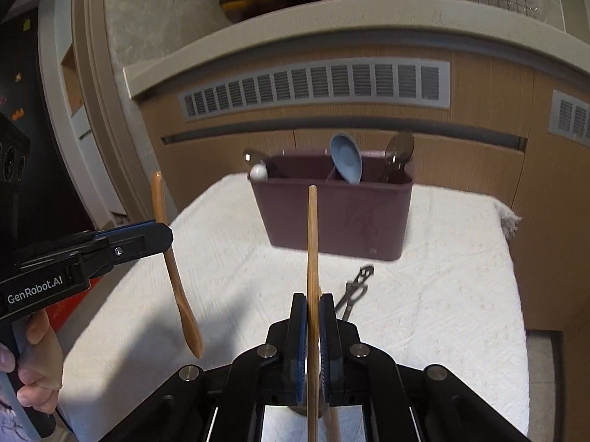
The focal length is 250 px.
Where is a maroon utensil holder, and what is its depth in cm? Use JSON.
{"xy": [362, 220], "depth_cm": 27.1}
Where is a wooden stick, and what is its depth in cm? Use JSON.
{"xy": [157, 192], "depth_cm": 13.8}
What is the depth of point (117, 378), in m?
0.20
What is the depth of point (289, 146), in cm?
49.4
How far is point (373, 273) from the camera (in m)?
0.29
